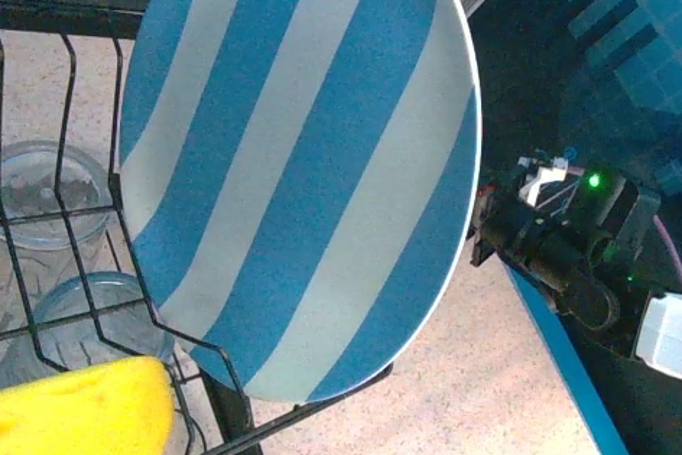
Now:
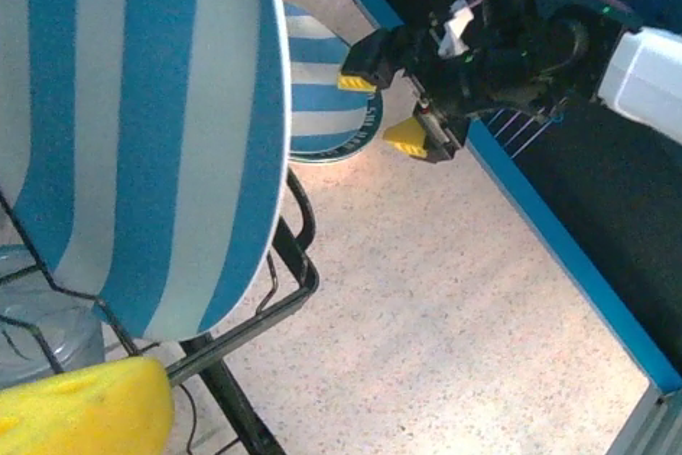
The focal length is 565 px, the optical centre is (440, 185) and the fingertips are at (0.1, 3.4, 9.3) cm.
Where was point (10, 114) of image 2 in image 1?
[155, 167]
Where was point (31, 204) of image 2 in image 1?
[151, 243]
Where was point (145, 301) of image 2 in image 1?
[250, 357]
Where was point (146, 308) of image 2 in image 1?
[250, 364]
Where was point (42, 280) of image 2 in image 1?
[146, 314]
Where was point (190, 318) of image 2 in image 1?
[298, 385]
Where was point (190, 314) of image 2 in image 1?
[299, 381]
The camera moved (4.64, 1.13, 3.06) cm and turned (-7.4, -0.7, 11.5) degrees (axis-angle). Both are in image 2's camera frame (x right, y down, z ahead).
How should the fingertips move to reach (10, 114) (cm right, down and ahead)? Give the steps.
In image 1: (155, 167)
Lens distortion: small
With the camera's turn undone = (155, 167) rotated by (7.4, 0.7, -11.5) degrees = (157, 151)
Disparity in x = 157 - 10 = 147 px
Pixels from centre = 157 - 440 = -283 px
Depth = (focal length × move right - pixels from centre × move ahead) / disparity = (565 × 4.64 - (-283) × 3.06) / 147 = (2621.6 - (-865.98)) / 147 = 3487.58 / 147 = 23.7 cm
Right of the camera ≈ -18.3 cm
Down from the camera ≈ -3.0 cm
Offset = (right, down, depth) - fingertips = (-18.3, -3.0, 23.7) - (0.1, 3.4, 9.3) = (-18.4, -6.4, 14.4) cm
Between the fingers? no
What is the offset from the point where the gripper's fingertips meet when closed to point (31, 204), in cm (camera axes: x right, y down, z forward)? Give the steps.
In image 1: (151, 243)
Lens distortion: small
With the camera's turn undone = (151, 243) rotated by (7.4, 0.7, -11.5) degrees = (173, 225)
Disparity in x = 173 - 31 = 142 px
Pixels from centre = 173 - 440 = -267 px
Depth = (focal length × move right - pixels from centre × move ahead) / disparity = (565 × 4.64 - (-267) × 3.06) / 142 = (2621.6 - (-817.02)) / 142 = 3438.62 / 142 = 24.2 cm
Right of the camera ≈ -17.8 cm
Down from the camera ≈ 0.8 cm
Offset = (right, down, depth) - fingertips = (-17.8, 0.8, 24.2) - (0.1, 3.4, 9.3) = (-17.9, -2.6, 14.9) cm
Between the fingers? no
